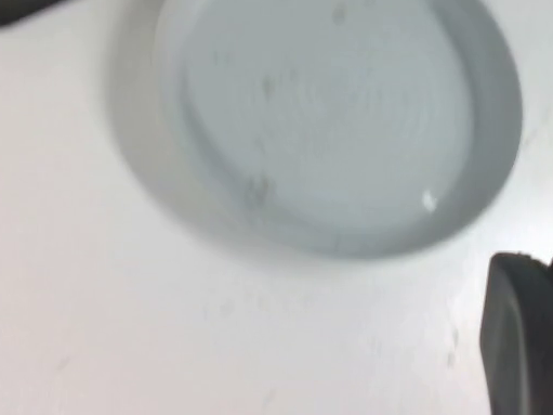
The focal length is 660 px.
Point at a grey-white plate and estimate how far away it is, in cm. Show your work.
Location: (341, 89)
Edges: (161, 84), (517, 84)
Size in the image = 517 - 161 = 356 px
Actual size ≈ 20.3 cm
Distance = focal length · actual size / size in the image = 660 · 20.3 / 356 = 37.6 cm
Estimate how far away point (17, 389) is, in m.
0.29
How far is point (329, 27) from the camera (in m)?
0.38
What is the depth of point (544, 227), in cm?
38.3
